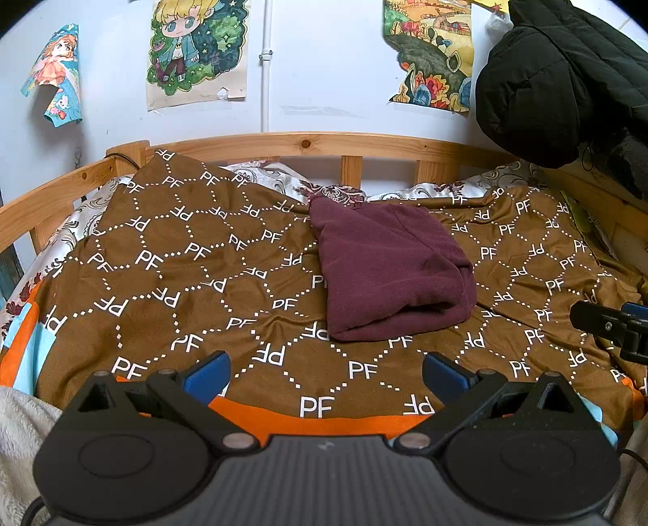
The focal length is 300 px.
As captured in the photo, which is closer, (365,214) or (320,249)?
(320,249)

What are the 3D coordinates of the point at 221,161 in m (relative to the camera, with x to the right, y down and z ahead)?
(-0.237, -0.270, 0.612)

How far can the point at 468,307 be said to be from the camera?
1.201ft

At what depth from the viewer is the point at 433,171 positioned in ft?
2.224

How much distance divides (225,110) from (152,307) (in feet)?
1.775

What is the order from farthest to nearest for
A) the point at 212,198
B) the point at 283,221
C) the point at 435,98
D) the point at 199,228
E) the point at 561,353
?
the point at 435,98
the point at 283,221
the point at 212,198
the point at 199,228
the point at 561,353

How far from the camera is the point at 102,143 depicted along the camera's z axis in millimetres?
573

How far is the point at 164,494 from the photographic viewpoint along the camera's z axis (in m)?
0.038

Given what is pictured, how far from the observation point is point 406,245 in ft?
1.372

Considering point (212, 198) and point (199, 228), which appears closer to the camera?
point (199, 228)

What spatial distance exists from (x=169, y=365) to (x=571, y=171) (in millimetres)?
902

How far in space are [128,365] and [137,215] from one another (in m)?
0.234

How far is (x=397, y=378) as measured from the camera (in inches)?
12.12

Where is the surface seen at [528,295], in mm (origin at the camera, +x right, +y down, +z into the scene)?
(315, 23, 394)

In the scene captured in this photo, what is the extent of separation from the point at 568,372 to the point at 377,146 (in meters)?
0.589

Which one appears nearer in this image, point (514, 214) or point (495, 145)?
point (514, 214)

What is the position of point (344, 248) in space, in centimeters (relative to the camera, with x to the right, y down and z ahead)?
(2.3, -4.3, 39.6)

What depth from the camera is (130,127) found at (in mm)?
572

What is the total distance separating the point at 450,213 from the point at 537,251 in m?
0.186

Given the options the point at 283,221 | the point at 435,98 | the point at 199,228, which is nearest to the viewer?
the point at 199,228

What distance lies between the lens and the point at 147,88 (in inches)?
20.81

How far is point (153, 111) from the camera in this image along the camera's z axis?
56.5 cm

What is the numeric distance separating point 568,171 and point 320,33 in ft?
2.315
